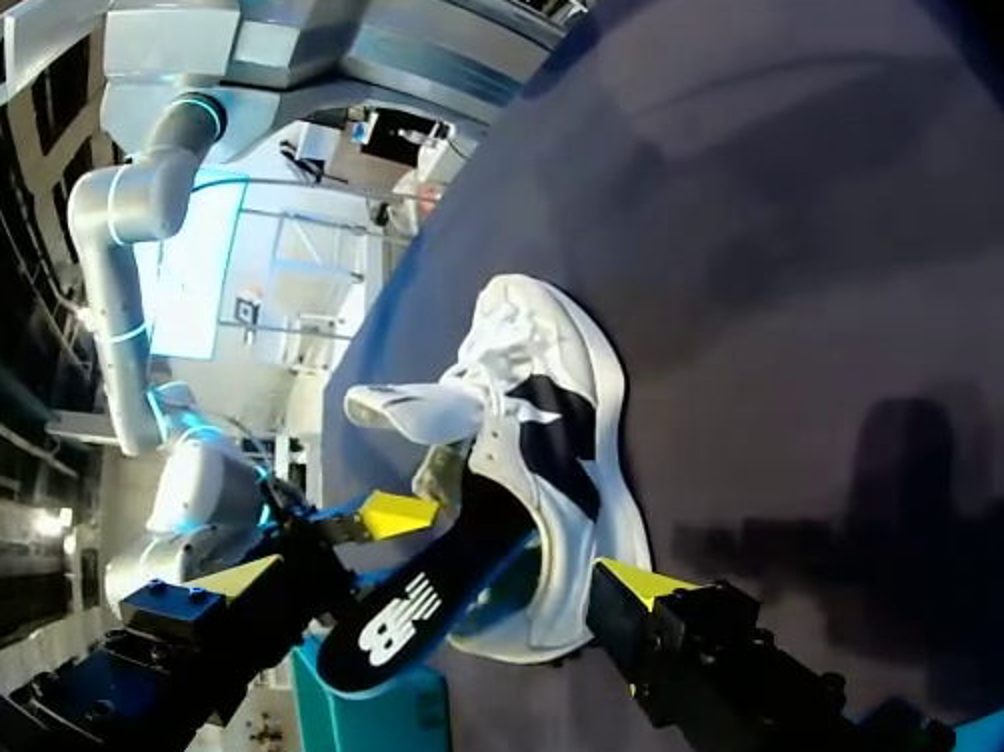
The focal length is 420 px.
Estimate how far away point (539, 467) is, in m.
0.23
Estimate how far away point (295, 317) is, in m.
3.75
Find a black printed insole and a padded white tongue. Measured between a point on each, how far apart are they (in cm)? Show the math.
Black printed insole: pixel (401, 621), depth ≈ 15.9 cm
Padded white tongue: pixel (433, 415), depth ≈ 22.3 cm
Offset across the image ≈ 8.5 cm
Depth offset = 22.3 − 15.9 = 6.4 cm
Straight-line distance = √(offset across the image² + depth offset²) = √(8.5² + 6.4²) = 10.6 cm
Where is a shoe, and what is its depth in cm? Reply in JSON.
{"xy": [535, 385], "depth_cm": 26.3}
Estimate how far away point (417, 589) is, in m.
0.18
